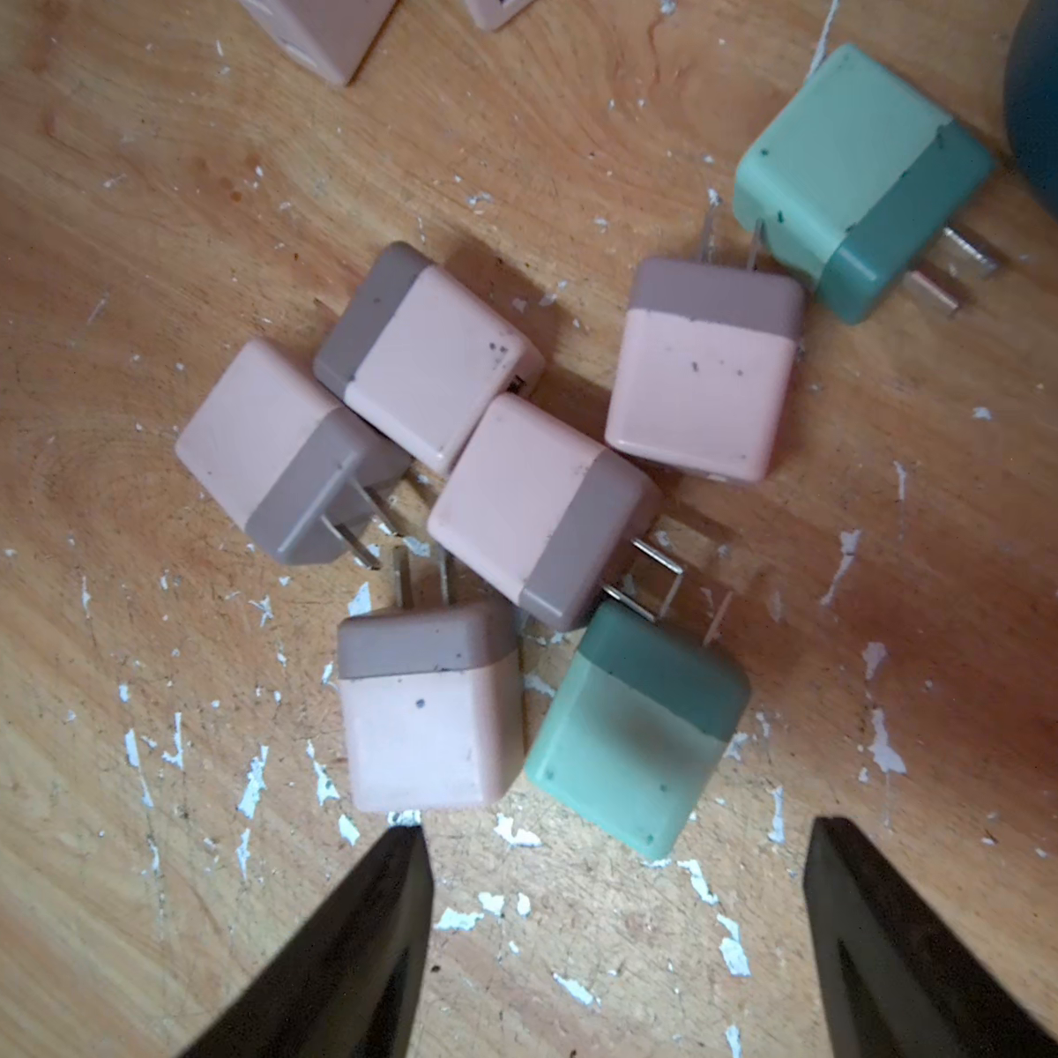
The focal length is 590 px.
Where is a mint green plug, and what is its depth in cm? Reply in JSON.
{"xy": [856, 178], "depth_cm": 14.1}
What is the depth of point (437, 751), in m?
0.15
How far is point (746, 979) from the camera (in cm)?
15.9
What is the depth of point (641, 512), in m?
0.15
